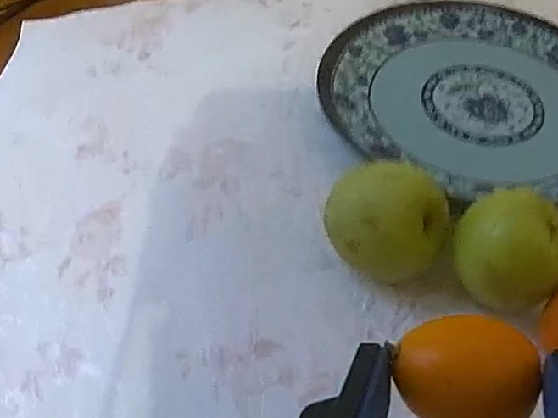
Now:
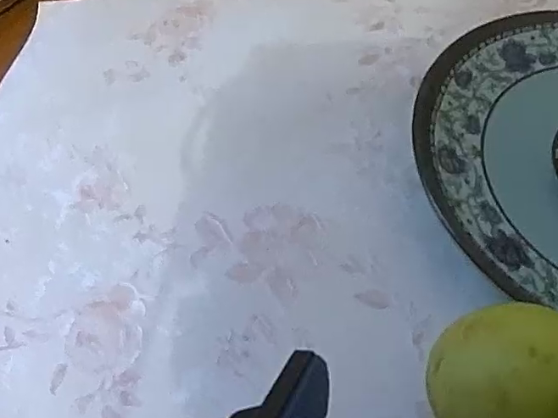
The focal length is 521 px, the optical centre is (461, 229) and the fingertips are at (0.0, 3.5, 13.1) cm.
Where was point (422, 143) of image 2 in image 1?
[324, 92]
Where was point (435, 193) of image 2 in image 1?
[333, 120]
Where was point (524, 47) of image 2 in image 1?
[403, 28]
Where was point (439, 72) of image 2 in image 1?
[337, 47]
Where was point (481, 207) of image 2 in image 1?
[367, 128]
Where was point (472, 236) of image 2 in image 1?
[359, 145]
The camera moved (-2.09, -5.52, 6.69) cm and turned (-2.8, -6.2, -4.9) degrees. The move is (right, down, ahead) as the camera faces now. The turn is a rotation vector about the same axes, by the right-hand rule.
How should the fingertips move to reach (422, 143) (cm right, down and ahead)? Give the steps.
Match in image 1: (324, 92)
Lens distortion: too large to triangulate
Depth by eye ≈ 17.4 cm
Right of the camera = (x − centre x) × depth ÷ focal length = (422 − 461) × 17.4 ÷ 521 = -1.3 cm
Down from the camera = (y − centre y) × depth ÷ focal length = (143 − 229) × 17.4 ÷ 521 = -2.9 cm
From the fingertips = (right, down, depth) − fingertips = (-1.3, -2.9, 17.4) − (0.0, 3.5, 13.1) = (-1.3, -6.4, 4.3) cm
Is that point where the fingertips would close? no
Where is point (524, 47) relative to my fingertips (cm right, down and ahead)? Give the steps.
Match in image 1: (403, 28)
Lens distortion: too large to triangulate
Depth by eye ≈ 22.5 cm
Right of the camera ≈ 2.9 cm
Down from the camera ≈ -8.3 cm
From the fingertips = (right, down, depth) − fingertips = (2.9, -8.3, 22.5) − (0.0, 3.5, 13.1) = (2.9, -11.8, 9.4) cm
Is that point where the fingertips would close? no
